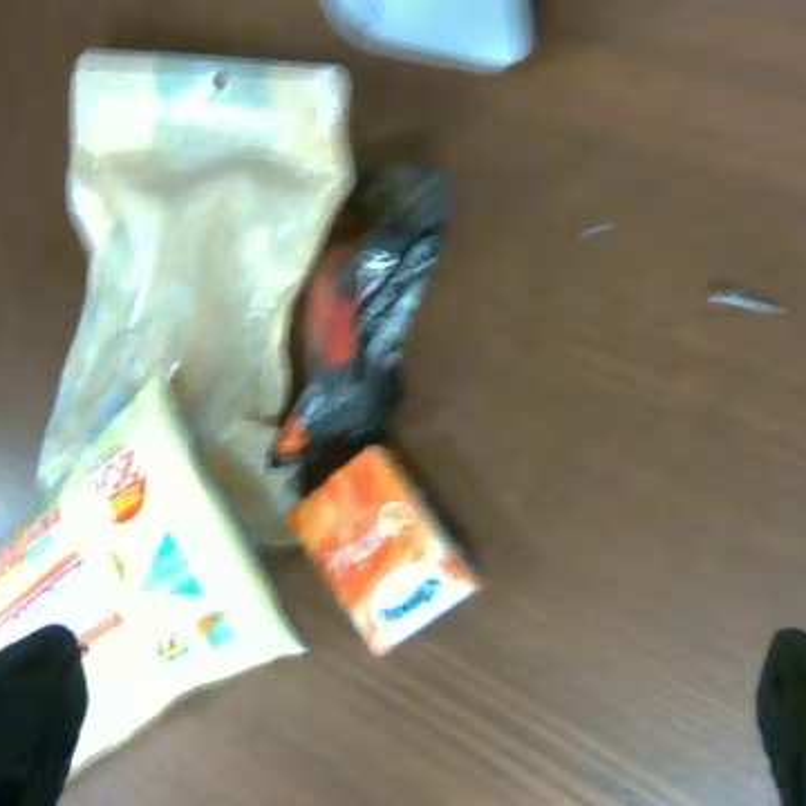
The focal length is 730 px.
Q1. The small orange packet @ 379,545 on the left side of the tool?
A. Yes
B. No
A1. A.

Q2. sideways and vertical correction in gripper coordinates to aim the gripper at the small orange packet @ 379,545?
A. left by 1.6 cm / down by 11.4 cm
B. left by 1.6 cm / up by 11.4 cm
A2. A.

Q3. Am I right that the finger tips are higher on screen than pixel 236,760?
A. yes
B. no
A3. A.

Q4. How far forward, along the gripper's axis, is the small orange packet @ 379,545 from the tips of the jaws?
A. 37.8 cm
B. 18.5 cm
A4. B.

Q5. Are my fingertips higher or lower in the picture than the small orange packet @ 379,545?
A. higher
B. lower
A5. B.

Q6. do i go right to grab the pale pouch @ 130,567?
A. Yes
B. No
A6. B.

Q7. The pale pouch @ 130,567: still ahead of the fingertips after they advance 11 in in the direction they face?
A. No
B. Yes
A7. A.

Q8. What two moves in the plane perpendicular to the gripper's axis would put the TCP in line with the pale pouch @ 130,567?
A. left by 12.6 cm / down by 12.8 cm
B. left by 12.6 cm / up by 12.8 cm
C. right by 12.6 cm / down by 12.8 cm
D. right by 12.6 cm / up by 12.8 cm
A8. A.

